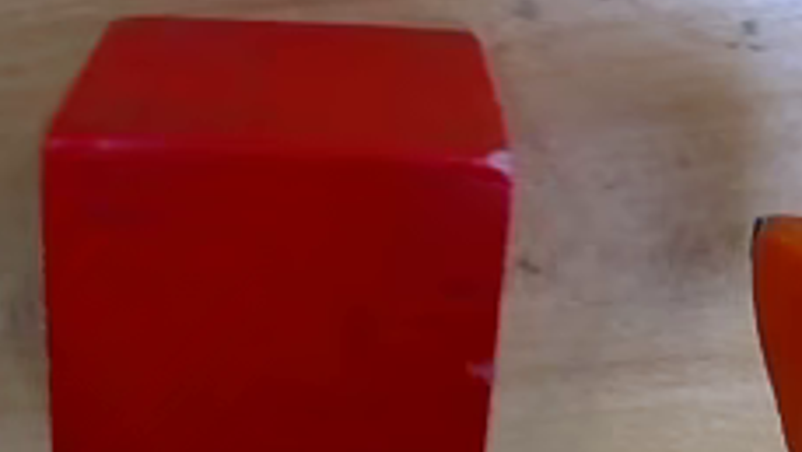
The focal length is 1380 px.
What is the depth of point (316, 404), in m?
0.115
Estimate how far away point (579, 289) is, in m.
0.162
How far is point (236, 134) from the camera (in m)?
0.110
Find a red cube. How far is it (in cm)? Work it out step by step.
Pixel: (271, 275)
Edge pixels: (44, 270), (503, 292)
Span in the image = sqrt((503 - 44)^2 + (292 - 270)^2) = 460 px
Real span ≈ 3.7 cm
Depth = focal length * real span / span in the image = 1380 * 3.7 / 460 = 11.1 cm
